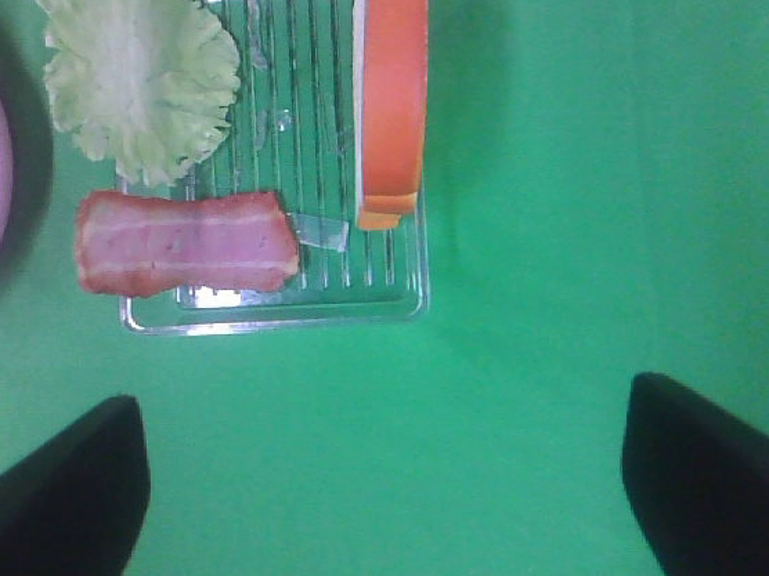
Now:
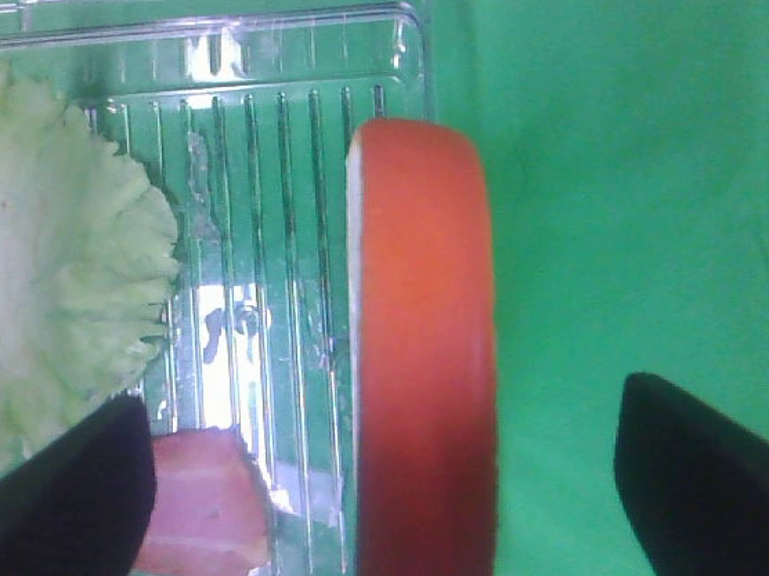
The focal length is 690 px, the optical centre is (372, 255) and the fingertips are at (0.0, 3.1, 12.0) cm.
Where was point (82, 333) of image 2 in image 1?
[177, 118]
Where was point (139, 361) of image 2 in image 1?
[213, 143]
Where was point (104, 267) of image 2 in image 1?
[191, 79]
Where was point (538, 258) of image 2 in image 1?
[479, 82]
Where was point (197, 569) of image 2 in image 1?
[250, 281]
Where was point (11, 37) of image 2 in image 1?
out of view
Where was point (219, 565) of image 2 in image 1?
[264, 277]
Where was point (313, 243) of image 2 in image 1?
[330, 71]
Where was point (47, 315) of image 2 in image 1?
[157, 102]
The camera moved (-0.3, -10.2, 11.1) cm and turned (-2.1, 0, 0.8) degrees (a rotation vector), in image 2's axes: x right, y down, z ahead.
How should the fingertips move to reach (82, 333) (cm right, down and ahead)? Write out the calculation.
Match in image 1: (177, 118)
Lens distortion: small
Without the rotation = (177, 118) rotated by (2.1, 0, -0.8) degrees = (173, 94)
Parallax in y = 94 - 333 = -239 px
Pixels from centre = 94 - 255 = -161 px
Depth = (focal length * move down - pixels from centre * move ahead) / parallax = (690 * (-10.2) - (-161) * 11.1) / (-239) = (-7038 - (-1787.1)) / (-239) = -5250.9 / (-239) = 22.0 cm
Right of the camera = (x - centre x) * depth / focal length = (82 - 372) * 22.0 / 690 = -9.2 cm
Down from the camera = (y - centre y) * depth / focal length = (333 - 255) * 22.0 / 690 = 2.5 cm
From the fingertips = (right, down, depth) - fingertips = (-9.2, 2.5, 22.0) - (0.0, 3.1, 12.0) = (-9.2, -0.6, 10.0) cm
Between the fingers? no
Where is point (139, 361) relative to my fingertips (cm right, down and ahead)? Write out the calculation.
Match in image 1: (213, 143)
Lens distortion: small
Without the rotation = (213, 143) rotated by (2.1, 0, -0.8) degrees = (210, 119)
Parallax in y = 119 - 361 = -242 px
Pixels from centre = 119 - 255 = -136 px
Depth = (focal length * move down - pixels from centre * move ahead) / parallax = (690 * (-10.2) - (-136) * 11.1) / (-242) = (-7038 - (-1509.6)) / (-242) = -5528.4 / (-242) = 22.8 cm
Right of the camera = (x - centre x) * depth / focal length = (139 - 372) * 22.8 / 690 = -7.7 cm
Down from the camera = (y - centre y) * depth / focal length = (361 - 255) * 22.8 / 690 = 3.5 cm
From the fingertips = (right, down, depth) - fingertips = (-7.7, 3.5, 22.8) - (0.0, 3.1, 12.0) = (-7.7, 0.4, 10.8) cm
Between the fingers? no
